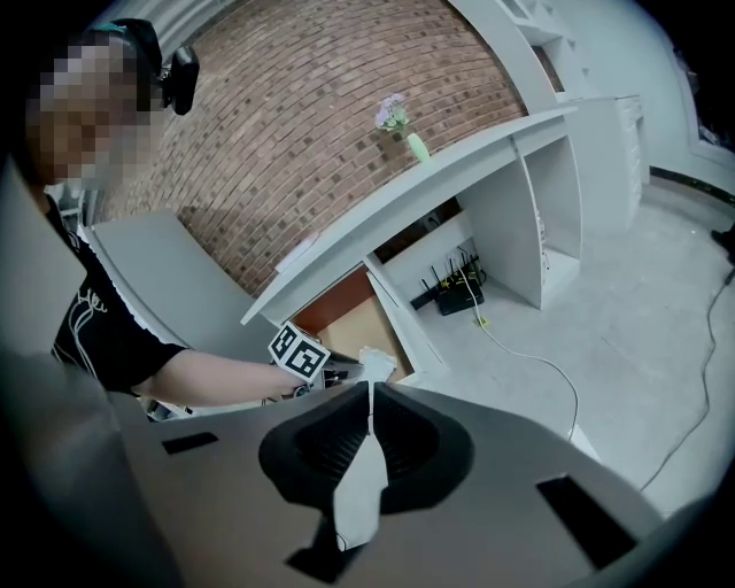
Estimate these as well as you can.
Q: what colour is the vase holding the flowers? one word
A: green
Q: I need the depth offset of the router at (459, 299) relative to the spot at (427, 186), please.
A: 24.3 inches
Q: Say the depth of the spot at (518, 348).
A: 23.9 inches
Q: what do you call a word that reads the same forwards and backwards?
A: a palindrome
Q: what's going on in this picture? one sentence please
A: a person in a black t-shirt reaches toward an open drawer in a white desk against a brick wall, seen through a wide fisheye lens above a black gripper.
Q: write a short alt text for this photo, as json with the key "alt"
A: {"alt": "fisheye view from a gripper of a person reaching toward an open drawer in a white desk by a brick wall"}
Q: Now determine: the drawer at (350, 316) or the spot at (431, 177), which is farther from the camera?
A: the drawer at (350, 316)
